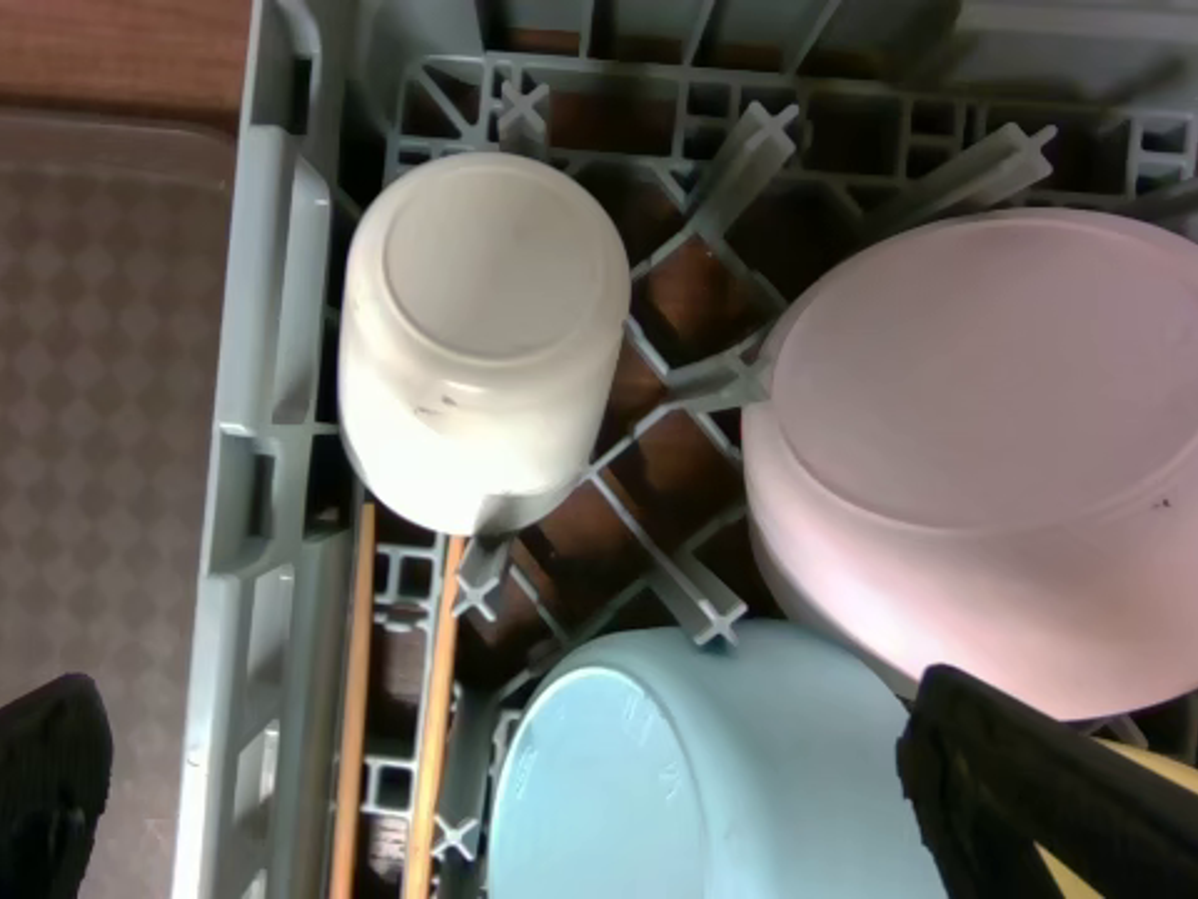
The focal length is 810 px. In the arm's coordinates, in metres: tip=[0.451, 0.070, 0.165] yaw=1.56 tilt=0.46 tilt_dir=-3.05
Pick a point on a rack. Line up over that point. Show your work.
Rack: at (270, 500)
Going straight down, the gripper lands at: (521, 571)
Error right in the image ≈ -0.057 m
Error up in the image ≈ 0.024 m
Image right, in the arm's axes = (cos(yaw), sin(yaw)) = (cos(1.56), sin(1.56)) = (0.011, 1.000)
Image up, in the arm's axes = (-sin(yaw), cos(yaw)) = (-1.000, 0.011)
Move = error right * image right + error up * image up = -0.057 * (0.011, 1.000) + 0.024 * (-1.000, 0.011) = (-0.025, -0.057) m
Goal = tip + move = (0.451, 0.070) + (-0.025, -0.057) = (0.426, 0.013) m
Length of the move = sqrt((-0.025)^2 + (-0.057)^2) = 0.062 m
Lined up to begin with (within 0.02 m)? 0.062 >= 0.02, so no
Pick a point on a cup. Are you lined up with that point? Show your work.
Cup: at (470, 338)
Going straight down, the gripper lands at: (521, 571)
Error right in the image ≈ -0.008 m
Error up in the image ≈ 0.057 m
Image right, in the arm's axes = (cos(yaw), sin(yaw)) = (cos(1.56), sin(1.56)) = (0.011, 1.000)
Image up, in the arm's axes = (-sin(yaw), cos(yaw)) = (-1.000, 0.011)
Move = error right * image right + error up * image up = -0.008 * (0.011, 1.000) + 0.057 * (-1.000, 0.011) = (-0.057, -0.007) m
Goal = tip + move = (0.451, 0.070) + (-0.057, -0.007) = (0.394, 0.063) m
Length of the move = sqrt((-0.057)^2 + (-0.007)^2) = 0.057 m
Lined up (within 0.02 m)? 0.057 >= 0.02, so no
